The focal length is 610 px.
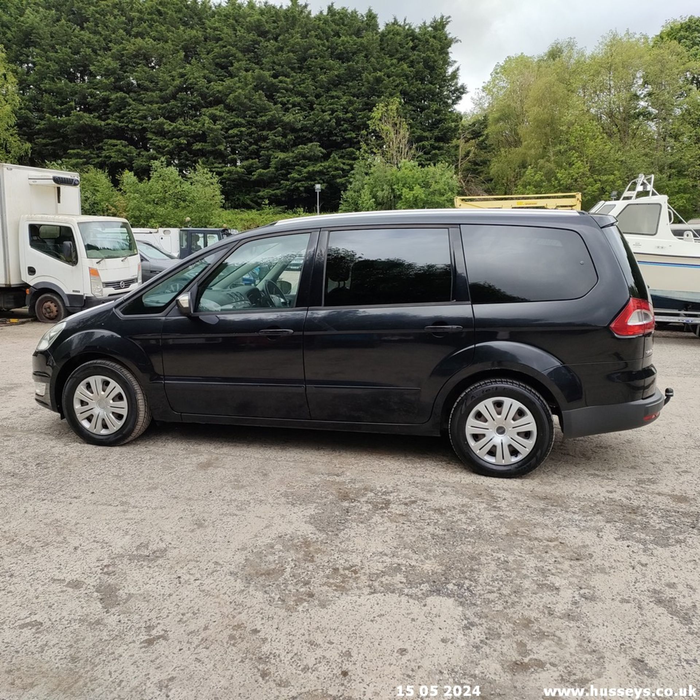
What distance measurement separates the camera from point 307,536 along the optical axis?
338cm

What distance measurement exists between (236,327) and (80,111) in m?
48.6

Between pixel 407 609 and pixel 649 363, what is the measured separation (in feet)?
8.39

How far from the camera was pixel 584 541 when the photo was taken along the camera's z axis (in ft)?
10.9

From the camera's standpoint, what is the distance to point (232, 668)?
235 cm

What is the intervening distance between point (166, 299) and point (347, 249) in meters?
1.51

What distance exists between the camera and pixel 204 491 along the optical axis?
402 centimetres

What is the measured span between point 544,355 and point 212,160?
4460 cm

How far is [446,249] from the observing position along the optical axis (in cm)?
430

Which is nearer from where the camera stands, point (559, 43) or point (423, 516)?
point (423, 516)

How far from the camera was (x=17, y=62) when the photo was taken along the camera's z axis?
4553 cm

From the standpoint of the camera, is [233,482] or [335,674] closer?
[335,674]

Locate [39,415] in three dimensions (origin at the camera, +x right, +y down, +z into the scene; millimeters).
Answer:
(-2947, 625, 5773)

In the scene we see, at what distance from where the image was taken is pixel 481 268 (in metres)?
4.22

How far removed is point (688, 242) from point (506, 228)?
7.95 m

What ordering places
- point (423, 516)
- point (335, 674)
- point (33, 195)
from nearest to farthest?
1. point (335, 674)
2. point (423, 516)
3. point (33, 195)

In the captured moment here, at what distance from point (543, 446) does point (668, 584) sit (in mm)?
1307

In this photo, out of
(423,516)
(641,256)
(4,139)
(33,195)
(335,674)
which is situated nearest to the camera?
(335,674)

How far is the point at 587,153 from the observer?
31.9 metres

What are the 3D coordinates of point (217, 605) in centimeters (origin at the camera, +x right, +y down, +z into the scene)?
(-60, 116, 275)

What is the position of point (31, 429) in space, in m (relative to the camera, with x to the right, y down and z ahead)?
(-2.81, 0.70, 5.36)

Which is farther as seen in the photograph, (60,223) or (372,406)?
(60,223)

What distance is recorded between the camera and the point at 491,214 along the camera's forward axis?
4328mm
